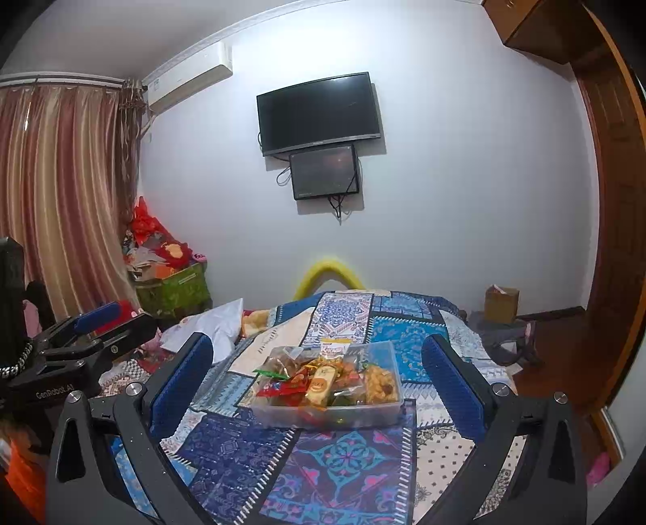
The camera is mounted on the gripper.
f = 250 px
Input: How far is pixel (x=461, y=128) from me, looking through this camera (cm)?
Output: The depth of pixel (x=461, y=128) is 111.9 cm.
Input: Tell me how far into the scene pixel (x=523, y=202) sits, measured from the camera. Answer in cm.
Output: The camera is separated from pixel (x=523, y=202) by 112.4 cm.
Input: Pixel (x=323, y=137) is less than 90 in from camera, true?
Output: yes
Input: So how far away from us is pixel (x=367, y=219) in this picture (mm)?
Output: The z-distance from the camera to pixel (x=367, y=219) is 1446 mm.
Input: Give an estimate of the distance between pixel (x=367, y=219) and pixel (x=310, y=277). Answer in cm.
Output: The distance separating pixel (x=367, y=219) and pixel (x=310, y=277) is roughly 51.9 cm.
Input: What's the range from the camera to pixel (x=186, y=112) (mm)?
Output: The distance between the lens and pixel (x=186, y=112) is 1524 mm.
